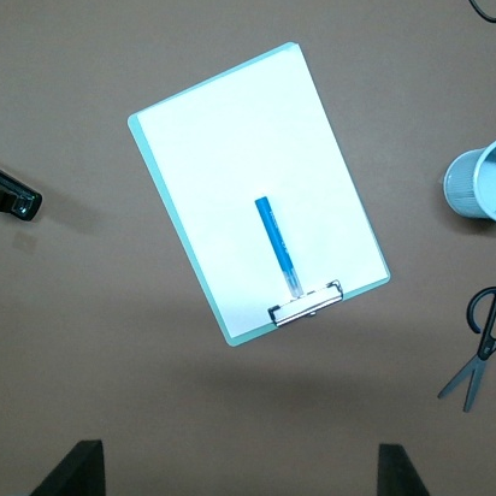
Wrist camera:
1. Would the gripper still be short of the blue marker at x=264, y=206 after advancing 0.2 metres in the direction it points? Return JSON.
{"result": true}
